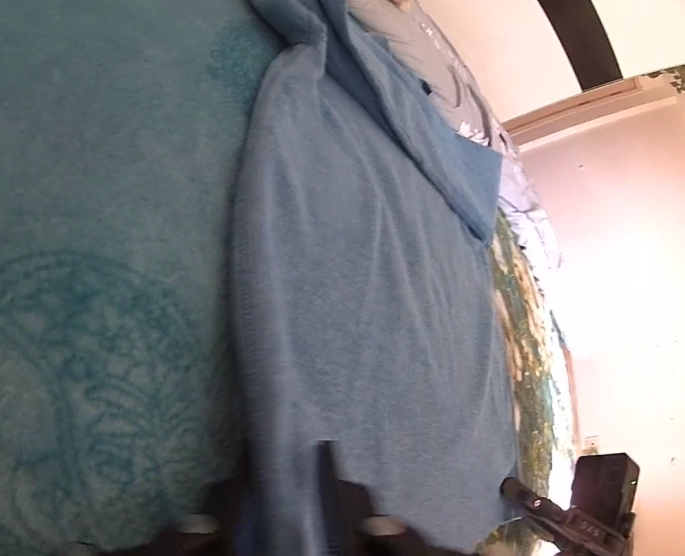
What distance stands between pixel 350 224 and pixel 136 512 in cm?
16.3

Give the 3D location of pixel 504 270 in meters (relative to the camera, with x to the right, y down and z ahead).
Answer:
(0.225, -0.018, 0.507)

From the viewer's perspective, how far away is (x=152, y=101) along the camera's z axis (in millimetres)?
128

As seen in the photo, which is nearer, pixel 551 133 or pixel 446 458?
pixel 446 458

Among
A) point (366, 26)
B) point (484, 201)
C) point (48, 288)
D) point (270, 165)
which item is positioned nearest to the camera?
point (48, 288)

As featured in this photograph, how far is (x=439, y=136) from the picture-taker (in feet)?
1.21

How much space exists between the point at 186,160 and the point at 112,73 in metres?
0.05

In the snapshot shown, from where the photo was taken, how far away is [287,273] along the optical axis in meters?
0.15

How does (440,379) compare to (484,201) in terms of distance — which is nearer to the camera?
(440,379)

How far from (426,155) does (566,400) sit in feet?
2.32

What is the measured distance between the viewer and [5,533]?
0.05 meters

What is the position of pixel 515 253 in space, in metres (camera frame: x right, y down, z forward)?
(0.306, -0.053, 0.641)

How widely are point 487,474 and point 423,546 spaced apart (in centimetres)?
22.1

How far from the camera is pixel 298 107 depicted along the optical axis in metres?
0.20

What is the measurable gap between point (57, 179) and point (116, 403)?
6.8 centimetres

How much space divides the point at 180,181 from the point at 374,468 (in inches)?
5.50

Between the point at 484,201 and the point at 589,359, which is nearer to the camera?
the point at 484,201

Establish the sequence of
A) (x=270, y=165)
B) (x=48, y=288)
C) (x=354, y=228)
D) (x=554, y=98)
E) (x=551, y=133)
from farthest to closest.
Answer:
(x=551, y=133), (x=554, y=98), (x=354, y=228), (x=270, y=165), (x=48, y=288)

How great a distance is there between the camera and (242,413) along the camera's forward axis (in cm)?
11.3

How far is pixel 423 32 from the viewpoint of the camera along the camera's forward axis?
0.62 metres

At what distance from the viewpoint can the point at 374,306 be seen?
7.52 inches

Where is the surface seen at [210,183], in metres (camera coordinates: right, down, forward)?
(-0.048, -0.037, 0.136)

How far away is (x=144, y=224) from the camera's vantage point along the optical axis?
0.11m
